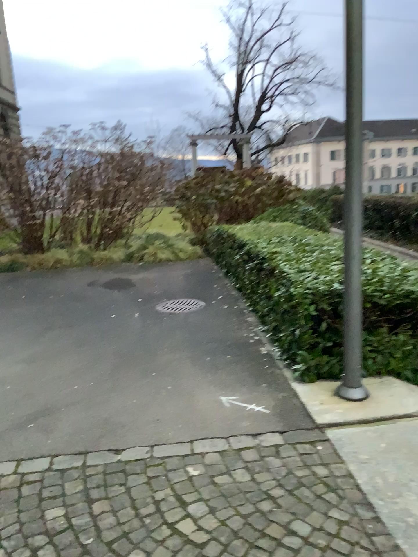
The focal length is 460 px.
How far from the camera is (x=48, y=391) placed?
11.2 feet

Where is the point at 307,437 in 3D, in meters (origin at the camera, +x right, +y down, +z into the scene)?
(0.58, 0.96, 2.69)

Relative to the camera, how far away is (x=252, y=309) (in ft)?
16.0

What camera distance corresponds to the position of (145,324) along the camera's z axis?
494 centimetres

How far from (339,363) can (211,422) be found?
1.09 meters

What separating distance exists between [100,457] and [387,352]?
2.11m

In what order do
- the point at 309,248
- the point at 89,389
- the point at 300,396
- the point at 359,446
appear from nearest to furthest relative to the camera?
the point at 359,446
the point at 300,396
the point at 89,389
the point at 309,248

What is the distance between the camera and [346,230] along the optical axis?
9.36ft

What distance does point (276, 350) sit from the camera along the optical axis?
13.0 ft

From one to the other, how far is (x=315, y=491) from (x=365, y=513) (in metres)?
0.25

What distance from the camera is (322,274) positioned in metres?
3.78

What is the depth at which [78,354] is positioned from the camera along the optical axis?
13.6 feet

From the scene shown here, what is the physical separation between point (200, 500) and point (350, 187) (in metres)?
1.94

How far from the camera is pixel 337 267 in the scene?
12.6ft

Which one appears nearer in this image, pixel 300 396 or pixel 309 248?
pixel 300 396

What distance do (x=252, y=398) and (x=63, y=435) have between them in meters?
1.24

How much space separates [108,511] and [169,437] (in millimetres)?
637

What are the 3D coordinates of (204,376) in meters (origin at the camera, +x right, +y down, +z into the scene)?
(-0.03, 0.80, 3.56)

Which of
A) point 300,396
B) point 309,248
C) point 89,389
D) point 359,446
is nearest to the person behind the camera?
point 359,446

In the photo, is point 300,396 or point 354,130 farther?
point 300,396

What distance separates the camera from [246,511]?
6.98 feet

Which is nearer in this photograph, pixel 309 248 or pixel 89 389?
pixel 89 389

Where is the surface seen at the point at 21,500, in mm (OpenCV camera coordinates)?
(-911, 1116, 2264)
